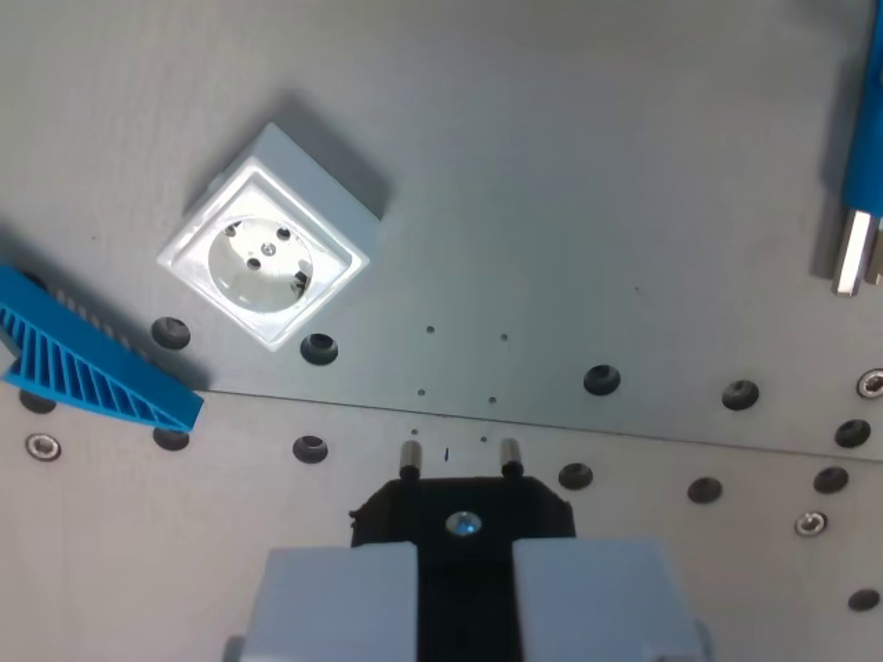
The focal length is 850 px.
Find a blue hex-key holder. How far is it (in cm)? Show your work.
Position in the image: (69, 364)
Edge pixels: (59, 400), (105, 333)
Span in the image = √((105 − 59)² + (400 − 333)²) = 81 px
Real span ≈ 3.5 cm
Depth = focal length × real span ÷ span in the image = 850 × 3.5 ÷ 81 = 36.7 cm
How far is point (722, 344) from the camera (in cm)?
40.7
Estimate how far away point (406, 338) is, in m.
0.403
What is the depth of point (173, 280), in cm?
38.8
